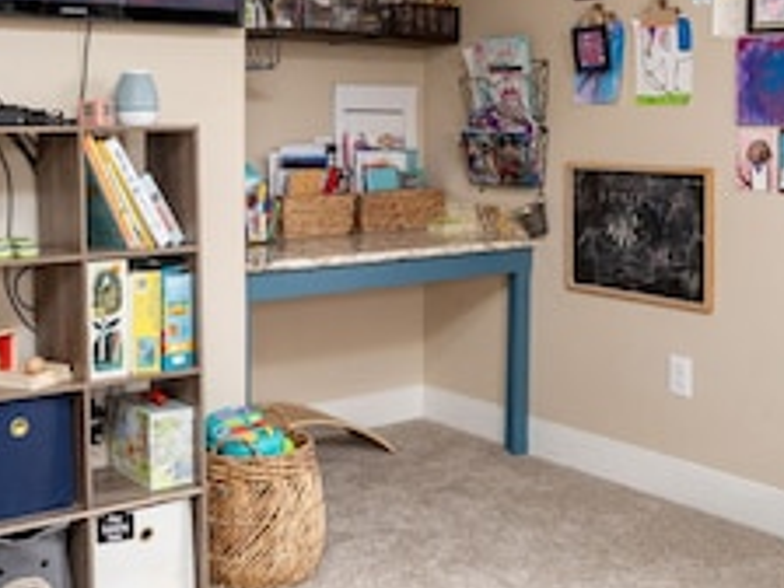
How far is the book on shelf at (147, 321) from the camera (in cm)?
255.5
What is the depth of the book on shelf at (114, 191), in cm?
253.7
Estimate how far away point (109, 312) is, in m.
2.486
